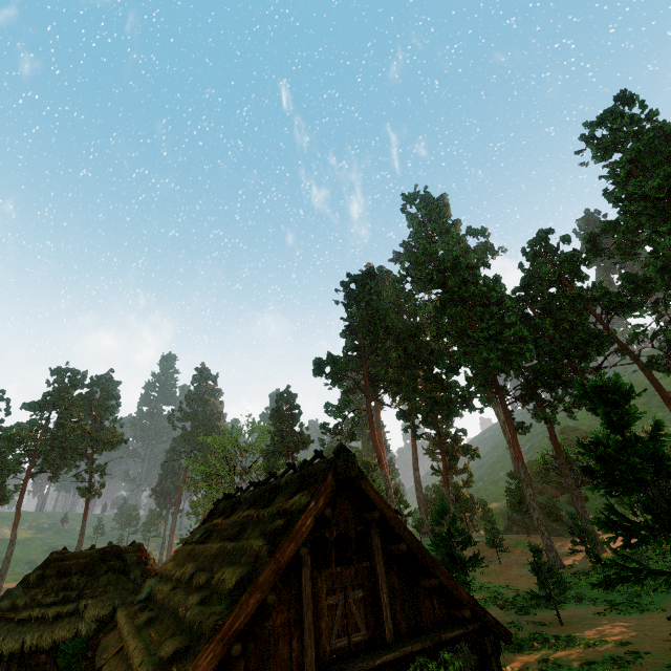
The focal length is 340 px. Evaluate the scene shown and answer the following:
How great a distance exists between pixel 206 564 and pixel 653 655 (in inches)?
634

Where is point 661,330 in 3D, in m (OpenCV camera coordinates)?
(27.23, -0.39, 28.06)

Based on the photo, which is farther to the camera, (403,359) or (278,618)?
(403,359)

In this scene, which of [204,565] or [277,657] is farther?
[204,565]

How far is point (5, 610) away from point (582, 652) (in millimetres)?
24116

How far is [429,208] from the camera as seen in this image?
202ft

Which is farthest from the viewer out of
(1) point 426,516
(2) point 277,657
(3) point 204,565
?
(1) point 426,516

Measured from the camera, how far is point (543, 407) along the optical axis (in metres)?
32.4

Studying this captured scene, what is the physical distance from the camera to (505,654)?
47.3 ft

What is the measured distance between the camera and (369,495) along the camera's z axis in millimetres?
8672

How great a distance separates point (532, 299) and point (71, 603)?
39.8 m

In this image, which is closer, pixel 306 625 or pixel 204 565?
pixel 306 625

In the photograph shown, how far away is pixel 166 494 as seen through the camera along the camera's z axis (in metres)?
74.8

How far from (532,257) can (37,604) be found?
48.0m

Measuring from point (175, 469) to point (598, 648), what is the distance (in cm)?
8081

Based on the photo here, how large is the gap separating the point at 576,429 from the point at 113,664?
67.2 metres

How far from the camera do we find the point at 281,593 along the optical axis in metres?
7.16

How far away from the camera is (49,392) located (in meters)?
60.1

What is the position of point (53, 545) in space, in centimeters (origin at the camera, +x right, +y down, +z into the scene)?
(-6366, 4754, 7588)

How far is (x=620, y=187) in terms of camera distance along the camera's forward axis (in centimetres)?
3450

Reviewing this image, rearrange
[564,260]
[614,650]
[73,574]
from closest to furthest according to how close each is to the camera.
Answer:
[614,650] < [73,574] < [564,260]

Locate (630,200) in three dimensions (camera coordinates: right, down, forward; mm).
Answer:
(28700, -13101, 32625)

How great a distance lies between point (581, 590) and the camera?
72.0 ft
